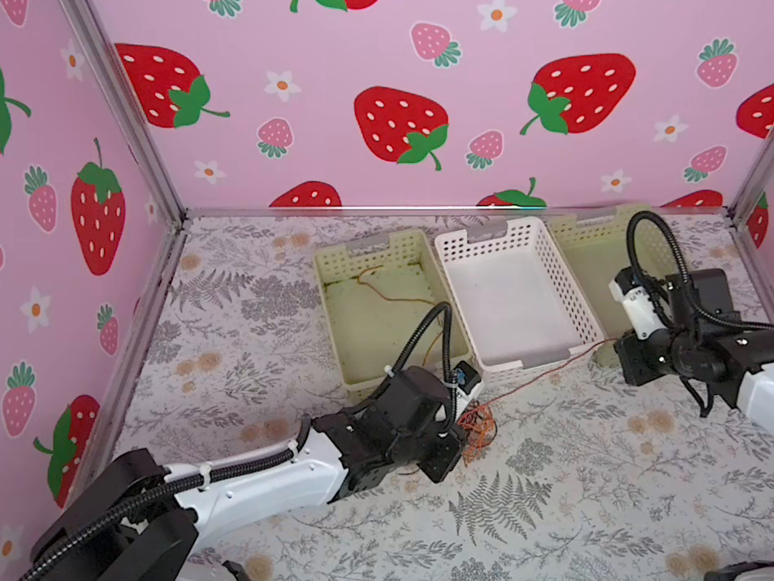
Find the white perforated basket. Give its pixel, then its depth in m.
(512, 304), 1.066 m
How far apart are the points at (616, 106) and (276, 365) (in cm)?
76.4
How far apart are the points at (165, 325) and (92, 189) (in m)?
0.26
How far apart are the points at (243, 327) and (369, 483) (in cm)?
51.7
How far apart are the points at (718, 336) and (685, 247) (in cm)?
57.9
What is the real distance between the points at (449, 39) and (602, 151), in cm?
38.6
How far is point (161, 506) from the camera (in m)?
0.46
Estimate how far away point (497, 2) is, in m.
0.94
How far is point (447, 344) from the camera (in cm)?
73.7
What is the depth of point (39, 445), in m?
0.84
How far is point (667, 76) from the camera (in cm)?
105.0
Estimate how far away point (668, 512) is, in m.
0.85
